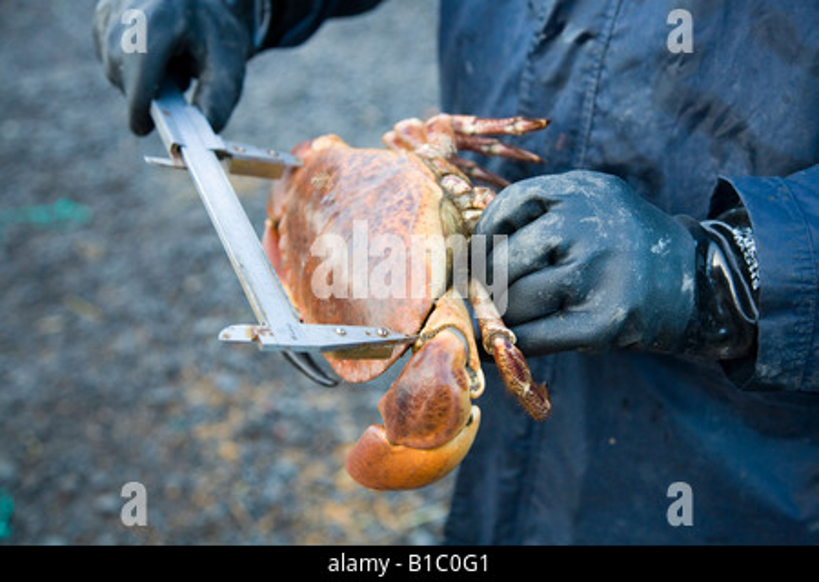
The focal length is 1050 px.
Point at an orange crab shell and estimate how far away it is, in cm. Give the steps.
Pixel: (377, 213)
Edges: (337, 137), (383, 371)
Apparent size = sqrt((383 - 337)**2 + (371 - 137)**2) = 238 px
Physical size ~ 14.8 cm
Depth = focal length * physical size / apparent size = 1050 * 14.8 / 238 = 65.3 cm
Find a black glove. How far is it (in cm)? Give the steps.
Pixel: (617, 270)
Edges: (475, 230), (756, 317)
Apparent size = sqrt((756 - 475)**2 + (317 - 230)**2) = 294 px
Physical size ~ 16.4 cm
Depth = focal length * physical size / apparent size = 1050 * 16.4 / 294 = 58.6 cm
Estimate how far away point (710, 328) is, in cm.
60.2
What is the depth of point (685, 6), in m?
0.62
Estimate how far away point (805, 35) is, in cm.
58.9
